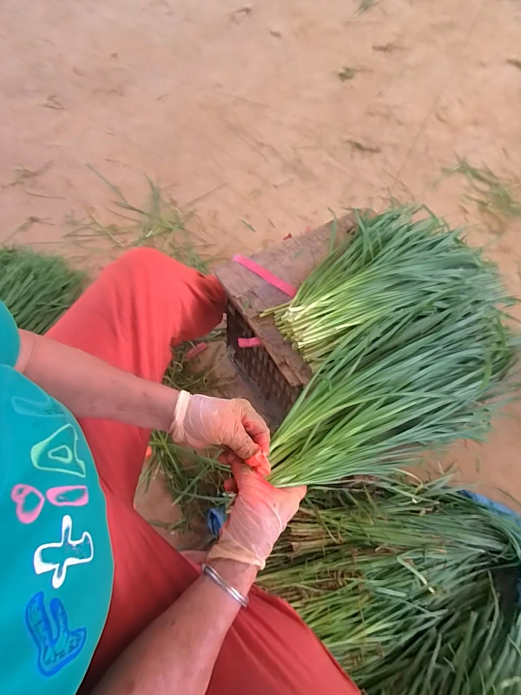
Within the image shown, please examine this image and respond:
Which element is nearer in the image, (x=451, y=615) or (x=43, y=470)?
(x=43, y=470)

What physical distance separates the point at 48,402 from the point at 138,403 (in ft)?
0.389

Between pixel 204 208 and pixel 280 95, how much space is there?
800 mm

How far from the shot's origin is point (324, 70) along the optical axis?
170.2 cm

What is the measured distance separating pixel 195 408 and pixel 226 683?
0.869 feet

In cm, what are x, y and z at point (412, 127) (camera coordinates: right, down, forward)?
(63.1, -90.9, 151.2)

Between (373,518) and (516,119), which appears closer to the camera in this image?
(373,518)

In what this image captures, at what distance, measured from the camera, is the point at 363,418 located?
1.437 ft

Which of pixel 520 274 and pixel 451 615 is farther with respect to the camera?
pixel 520 274

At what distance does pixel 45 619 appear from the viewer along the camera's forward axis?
0.190 metres

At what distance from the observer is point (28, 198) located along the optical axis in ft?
3.939

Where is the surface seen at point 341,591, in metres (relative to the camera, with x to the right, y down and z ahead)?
(0.140, 0.426, 0.539)

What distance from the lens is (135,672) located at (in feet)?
0.827

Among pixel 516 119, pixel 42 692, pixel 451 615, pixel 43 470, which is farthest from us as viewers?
pixel 516 119

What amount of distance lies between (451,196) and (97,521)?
1478 millimetres

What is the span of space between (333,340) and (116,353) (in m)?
0.351

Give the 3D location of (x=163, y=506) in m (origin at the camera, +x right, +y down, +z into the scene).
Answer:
(-0.221, 0.363, 0.697)

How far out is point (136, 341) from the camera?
0.523 m

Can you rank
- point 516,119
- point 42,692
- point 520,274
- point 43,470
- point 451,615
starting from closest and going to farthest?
1. point 42,692
2. point 43,470
3. point 451,615
4. point 520,274
5. point 516,119

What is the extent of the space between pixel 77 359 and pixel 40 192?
115.7 centimetres

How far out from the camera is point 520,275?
108.1cm

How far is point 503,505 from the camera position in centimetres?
69.8

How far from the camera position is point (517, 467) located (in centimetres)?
80.3
